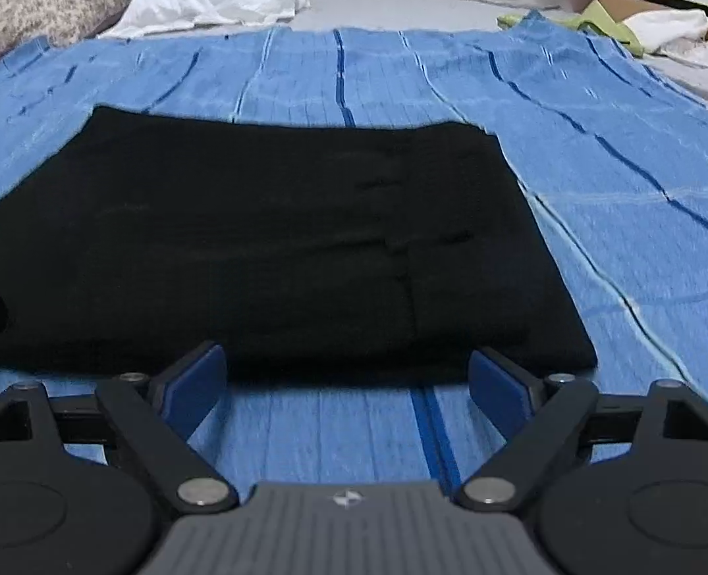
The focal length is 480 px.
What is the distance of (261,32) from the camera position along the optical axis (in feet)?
2.232

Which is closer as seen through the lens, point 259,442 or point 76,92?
point 259,442

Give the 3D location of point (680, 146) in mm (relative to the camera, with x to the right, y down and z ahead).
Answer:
(307, -122, 374)

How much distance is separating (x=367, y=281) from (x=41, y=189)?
0.234 metres

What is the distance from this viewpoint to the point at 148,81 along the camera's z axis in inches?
21.78

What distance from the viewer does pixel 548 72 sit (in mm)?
586

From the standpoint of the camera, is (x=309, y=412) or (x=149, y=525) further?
(x=309, y=412)

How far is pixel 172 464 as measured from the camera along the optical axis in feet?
0.212

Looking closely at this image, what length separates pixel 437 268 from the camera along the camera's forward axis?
190mm

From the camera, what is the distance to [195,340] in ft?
0.560

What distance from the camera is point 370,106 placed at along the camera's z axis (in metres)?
0.453

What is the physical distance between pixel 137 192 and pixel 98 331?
12.7cm

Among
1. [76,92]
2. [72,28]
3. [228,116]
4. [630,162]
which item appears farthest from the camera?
[72,28]

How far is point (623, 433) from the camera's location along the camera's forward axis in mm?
84

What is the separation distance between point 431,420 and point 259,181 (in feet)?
0.575

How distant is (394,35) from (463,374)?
0.701 m

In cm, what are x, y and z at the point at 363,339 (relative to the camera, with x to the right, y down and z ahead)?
(0.3, 1.8, 17.4)

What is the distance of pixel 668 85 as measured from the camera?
552 mm

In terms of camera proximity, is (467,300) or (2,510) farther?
(467,300)

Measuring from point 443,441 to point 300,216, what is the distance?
0.127 metres

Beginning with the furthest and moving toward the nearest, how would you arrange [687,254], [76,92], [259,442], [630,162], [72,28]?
[72,28], [76,92], [630,162], [687,254], [259,442]

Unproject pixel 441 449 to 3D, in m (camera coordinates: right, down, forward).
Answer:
(0.030, 0.056, 0.161)

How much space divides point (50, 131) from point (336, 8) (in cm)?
107.4
